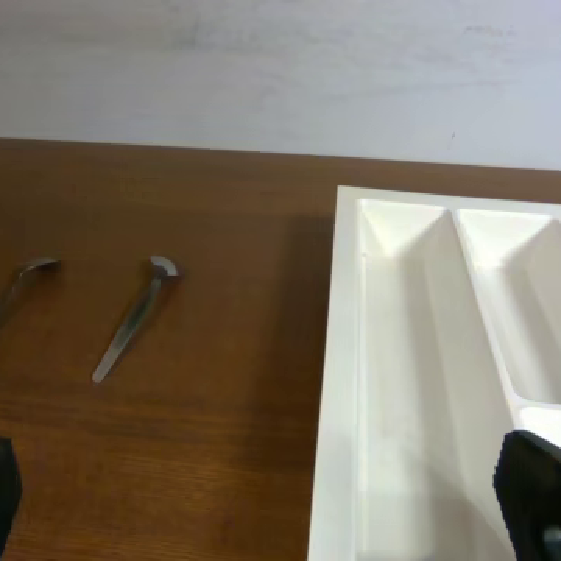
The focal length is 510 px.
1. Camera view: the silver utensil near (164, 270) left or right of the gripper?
left
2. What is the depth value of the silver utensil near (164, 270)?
around 41.3 centimetres
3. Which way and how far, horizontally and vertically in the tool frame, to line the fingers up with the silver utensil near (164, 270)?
left by 8.0 centimetres, then down by 10.1 centimetres
